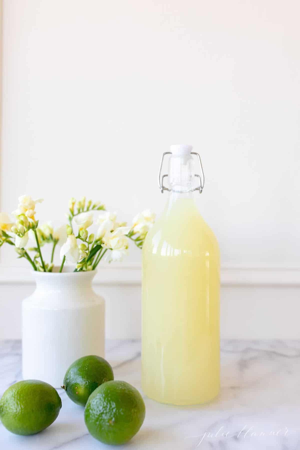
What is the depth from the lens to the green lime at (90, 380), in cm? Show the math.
Opposite edges: (67, 395), (106, 360)
Real span across the view ≈ 8.5 cm
Span in the image = √((106 − 67)² + (395 − 360)²) = 52 px
Focal length ≈ 410 px
Depth = focal length × real span / span in the image = 410 × 8.5 / 52 = 67.0 cm
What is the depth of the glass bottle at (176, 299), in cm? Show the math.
Opposite edges: (181, 193), (180, 406)
Real span across the view ≈ 36.6 cm
Span in the image = √((181 − 180)² + (406 − 193)²) = 213 px
Depth = focal length × real span / span in the image = 410 × 36.6 / 213 = 70.5 cm
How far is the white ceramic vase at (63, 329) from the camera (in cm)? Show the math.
Opposite edges: (56, 272), (56, 388)
Real span across the view ≈ 22.1 cm
Span in the image = 388 − 272 = 116 px
Depth = focal length × real span / span in the image = 410 × 22.1 / 116 = 78.1 cm
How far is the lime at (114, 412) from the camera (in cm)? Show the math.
Opposite edges: (114, 380), (114, 445)
Real span across the view ≈ 8.8 cm
Span in the image = 445 − 380 = 65 px
Depth = focal length × real span / span in the image = 410 × 8.8 / 65 = 55.5 cm
